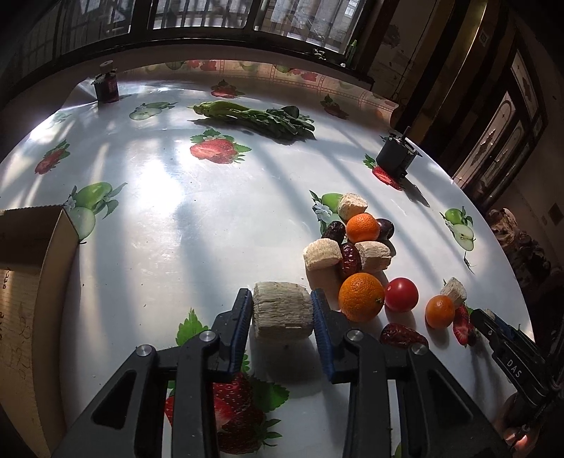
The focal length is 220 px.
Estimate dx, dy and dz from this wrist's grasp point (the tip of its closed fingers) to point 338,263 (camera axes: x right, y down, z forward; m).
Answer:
(0.046, -0.014, 0.037)

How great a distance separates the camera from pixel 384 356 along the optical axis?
61mm

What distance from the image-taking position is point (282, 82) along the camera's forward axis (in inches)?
16.82

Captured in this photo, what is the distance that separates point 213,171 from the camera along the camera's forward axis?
210 millimetres

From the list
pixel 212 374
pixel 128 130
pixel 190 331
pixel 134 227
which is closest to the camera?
pixel 212 374

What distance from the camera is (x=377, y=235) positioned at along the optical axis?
0.608 ft

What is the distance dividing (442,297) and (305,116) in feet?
1.304

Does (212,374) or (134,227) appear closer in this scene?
(212,374)

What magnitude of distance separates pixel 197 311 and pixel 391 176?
35.0 cm

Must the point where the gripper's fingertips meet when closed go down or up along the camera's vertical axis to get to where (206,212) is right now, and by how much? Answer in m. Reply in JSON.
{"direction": "up", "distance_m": 0.056}

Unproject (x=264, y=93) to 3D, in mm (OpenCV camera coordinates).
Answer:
(-39, -332, 420)

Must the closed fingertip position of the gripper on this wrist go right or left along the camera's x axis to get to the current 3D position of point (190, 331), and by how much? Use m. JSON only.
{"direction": "left", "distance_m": 0.056}

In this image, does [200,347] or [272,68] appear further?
[272,68]

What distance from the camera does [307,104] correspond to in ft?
1.454

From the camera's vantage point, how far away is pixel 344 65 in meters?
0.910

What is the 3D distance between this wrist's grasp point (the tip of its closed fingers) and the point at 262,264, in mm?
36

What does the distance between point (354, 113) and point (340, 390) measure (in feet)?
1.953

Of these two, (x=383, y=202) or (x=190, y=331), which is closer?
(x=190, y=331)

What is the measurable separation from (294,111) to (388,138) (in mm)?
167

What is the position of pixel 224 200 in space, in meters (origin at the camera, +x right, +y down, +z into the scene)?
(-0.051, -0.033, 0.189)

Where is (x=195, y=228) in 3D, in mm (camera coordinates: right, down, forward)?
(-68, -7, 163)

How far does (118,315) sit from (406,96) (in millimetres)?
1602

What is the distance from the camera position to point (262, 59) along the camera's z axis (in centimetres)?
80.7

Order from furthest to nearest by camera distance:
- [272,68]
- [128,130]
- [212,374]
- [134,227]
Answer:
[272,68]
[128,130]
[134,227]
[212,374]

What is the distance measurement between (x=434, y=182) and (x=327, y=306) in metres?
0.423

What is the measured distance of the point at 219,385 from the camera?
0.332 ft

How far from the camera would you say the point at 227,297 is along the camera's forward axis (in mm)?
137
